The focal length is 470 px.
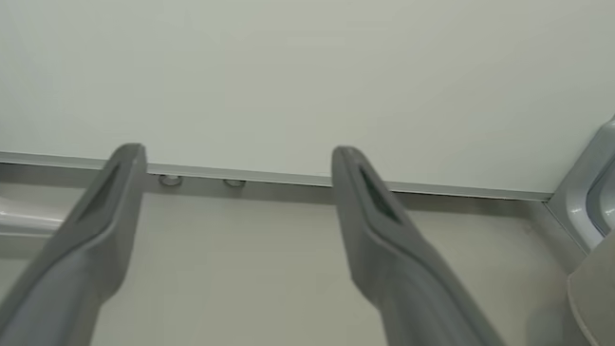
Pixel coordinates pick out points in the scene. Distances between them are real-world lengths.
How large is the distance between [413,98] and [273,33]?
0.233m

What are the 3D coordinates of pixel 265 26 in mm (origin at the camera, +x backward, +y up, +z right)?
(-567, 185, -51)

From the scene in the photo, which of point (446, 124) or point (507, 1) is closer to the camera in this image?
point (507, 1)

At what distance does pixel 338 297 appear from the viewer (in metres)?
0.690

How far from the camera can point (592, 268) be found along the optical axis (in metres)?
0.618

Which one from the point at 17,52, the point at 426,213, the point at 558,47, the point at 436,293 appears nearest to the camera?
the point at 436,293

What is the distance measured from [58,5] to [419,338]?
0.564 meters

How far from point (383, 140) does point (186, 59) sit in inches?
12.88

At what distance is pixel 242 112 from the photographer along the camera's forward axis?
646mm

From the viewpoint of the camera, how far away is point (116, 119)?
23.95 inches

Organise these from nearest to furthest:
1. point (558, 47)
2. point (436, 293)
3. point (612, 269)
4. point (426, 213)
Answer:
point (436, 293) → point (612, 269) → point (558, 47) → point (426, 213)

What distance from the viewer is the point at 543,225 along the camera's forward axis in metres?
0.927

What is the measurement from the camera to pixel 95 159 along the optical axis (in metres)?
0.646

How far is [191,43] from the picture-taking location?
1.833ft

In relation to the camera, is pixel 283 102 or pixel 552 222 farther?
pixel 552 222

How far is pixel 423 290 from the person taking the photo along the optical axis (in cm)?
7.6

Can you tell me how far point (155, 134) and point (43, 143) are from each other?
0.163 meters

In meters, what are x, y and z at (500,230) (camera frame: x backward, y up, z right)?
(-0.899, -0.099, 0.340)

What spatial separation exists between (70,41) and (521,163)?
721 mm

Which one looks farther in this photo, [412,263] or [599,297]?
[599,297]

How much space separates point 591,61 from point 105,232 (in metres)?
0.790

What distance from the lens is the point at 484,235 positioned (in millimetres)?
879

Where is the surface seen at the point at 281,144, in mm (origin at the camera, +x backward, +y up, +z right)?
(-698, 43, -38)
